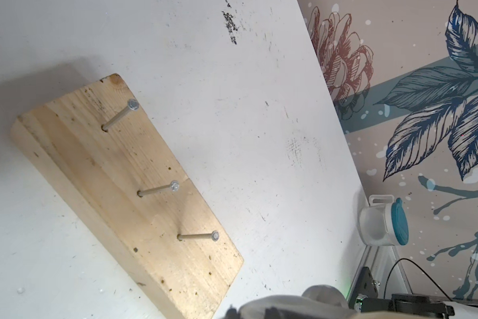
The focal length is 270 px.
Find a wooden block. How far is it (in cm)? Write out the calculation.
Location: (94, 165)
Edge pixels: (58, 98), (225, 294)
Apparent size = √((225 - 58)² + (294 - 98)²) = 257 px
True size ≈ 19.9 cm
Distance from the camera = focal length · true size / apparent size = 270 · 19.9 / 257 = 20.9 cm
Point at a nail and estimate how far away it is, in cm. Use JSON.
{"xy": [131, 106], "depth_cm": 17.0}
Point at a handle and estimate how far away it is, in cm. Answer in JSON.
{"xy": [384, 198], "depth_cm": 63.9}
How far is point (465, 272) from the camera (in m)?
0.679
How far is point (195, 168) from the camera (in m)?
0.307
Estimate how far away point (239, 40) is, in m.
0.420
